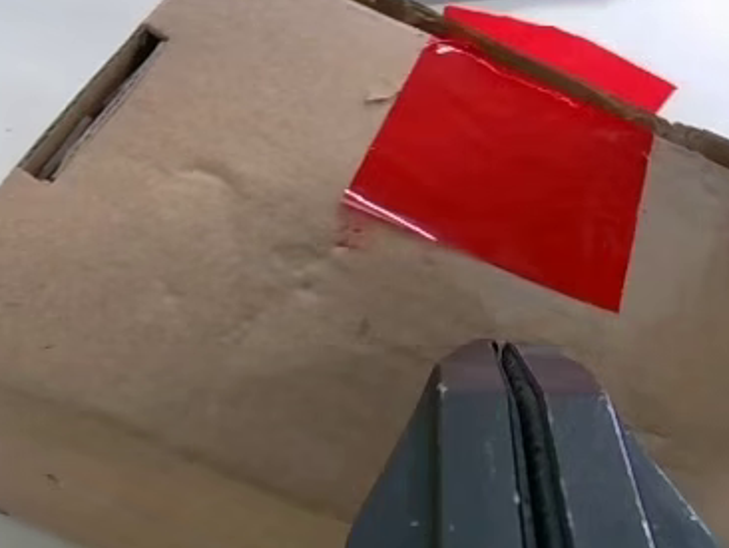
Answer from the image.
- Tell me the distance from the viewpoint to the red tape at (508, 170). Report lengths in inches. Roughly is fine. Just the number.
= 5
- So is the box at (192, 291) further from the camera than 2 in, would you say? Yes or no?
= Yes.
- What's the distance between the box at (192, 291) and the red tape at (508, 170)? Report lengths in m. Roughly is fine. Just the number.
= 0.06
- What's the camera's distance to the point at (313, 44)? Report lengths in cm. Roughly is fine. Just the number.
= 14
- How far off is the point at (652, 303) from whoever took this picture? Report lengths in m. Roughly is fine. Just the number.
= 0.12
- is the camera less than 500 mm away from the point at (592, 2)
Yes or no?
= Yes.
